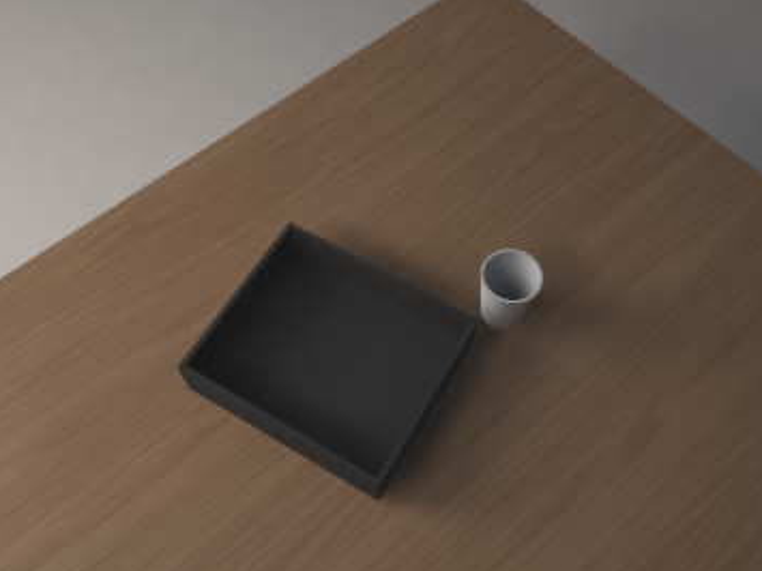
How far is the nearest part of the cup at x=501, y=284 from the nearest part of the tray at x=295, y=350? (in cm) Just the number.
2.2

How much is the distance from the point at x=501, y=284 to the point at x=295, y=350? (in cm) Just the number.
25.4

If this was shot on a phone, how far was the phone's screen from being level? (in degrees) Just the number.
29

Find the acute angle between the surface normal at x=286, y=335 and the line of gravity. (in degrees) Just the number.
0

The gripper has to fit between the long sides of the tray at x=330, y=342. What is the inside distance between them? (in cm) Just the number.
20.4

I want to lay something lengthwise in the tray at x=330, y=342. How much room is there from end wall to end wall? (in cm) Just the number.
23.9

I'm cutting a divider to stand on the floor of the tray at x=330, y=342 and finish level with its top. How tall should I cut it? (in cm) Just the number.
5.4

